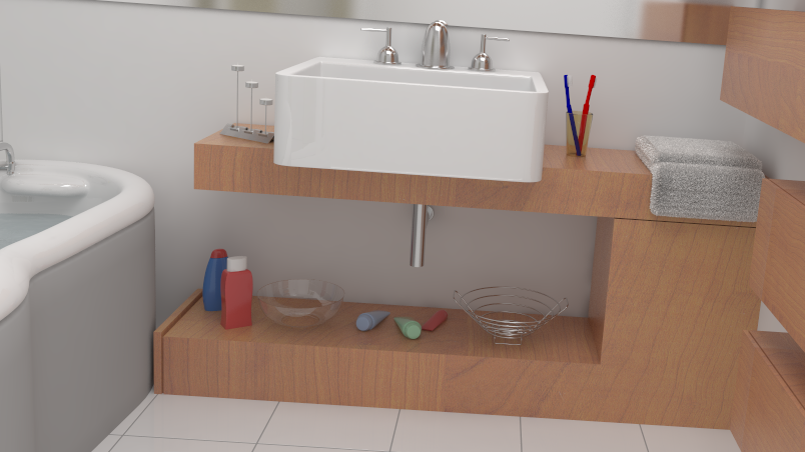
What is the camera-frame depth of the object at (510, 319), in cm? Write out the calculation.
Edges: (456, 303), (568, 303)
Real size across the view ≈ 32.3 cm
Size in pixels = 568 - 456 = 112 px
Focal length ≈ 890 px
Depth = focal length * real size / size in pixels = 890 * 32.3 / 112 = 256.7 cm
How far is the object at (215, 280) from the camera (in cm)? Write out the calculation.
Edges: (218, 248), (210, 311)
Real size across the view ≈ 18.6 cm
Size in pixels = sqrt((218 - 210)^2 + (311 - 248)^2) = 64 px
Depth = focal length * real size / size in pixels = 890 * 18.6 / 64 = 258.7 cm
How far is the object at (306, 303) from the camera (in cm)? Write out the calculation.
Edges: (257, 294), (344, 294)
Real size across the view ≈ 25.0 cm
Size in pixels = 344 - 257 = 87 px
Depth = focal length * real size / size in pixels = 890 * 25.0 / 87 = 255.7 cm
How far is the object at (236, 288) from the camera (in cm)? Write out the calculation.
Edges: (236, 255), (236, 327)
Real size across the view ≈ 20.2 cm
Size in pixels = 327 - 255 = 72 px
Depth = focal length * real size / size in pixels = 890 * 20.2 / 72 = 249.7 cm
